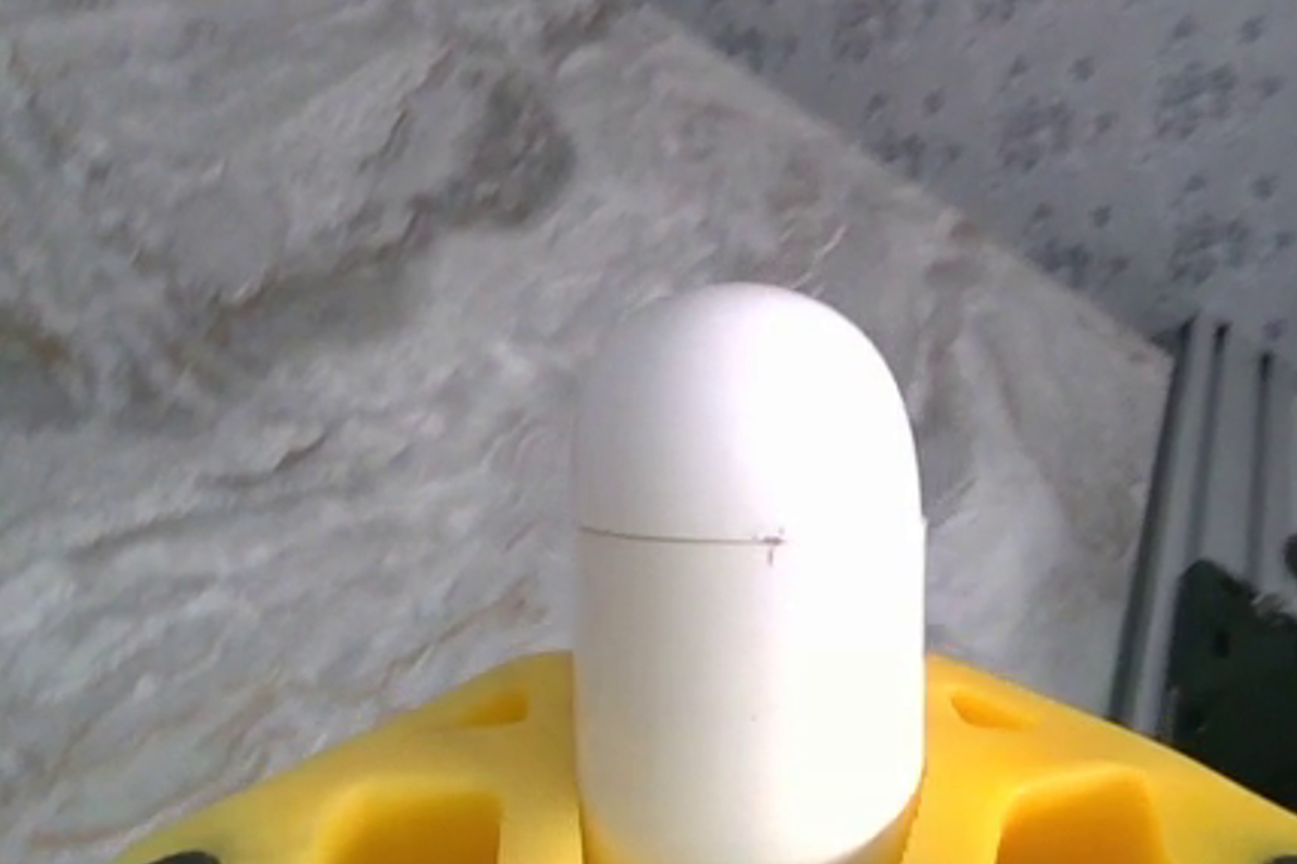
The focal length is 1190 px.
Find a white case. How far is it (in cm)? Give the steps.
Location: (743, 589)
Edges: (574, 641), (922, 641)
Apparent size = 922 - 574 = 348 px
True size ~ 2.0 cm
Depth = focal length * true size / apparent size = 1190 * 2.0 / 348 = 6.8 cm
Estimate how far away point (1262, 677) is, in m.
0.411
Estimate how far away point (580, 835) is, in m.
0.067
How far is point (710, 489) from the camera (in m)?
0.064
